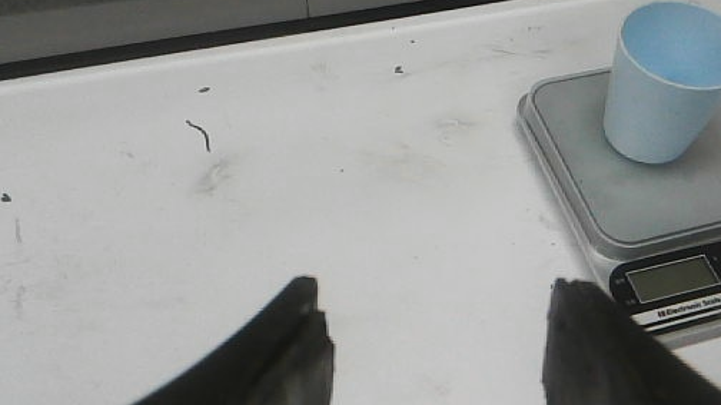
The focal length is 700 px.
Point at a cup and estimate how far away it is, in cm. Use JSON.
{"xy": [680, 62], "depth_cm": 44.8}
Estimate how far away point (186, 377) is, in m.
0.08
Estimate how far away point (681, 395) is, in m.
0.08
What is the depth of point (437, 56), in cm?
56.4
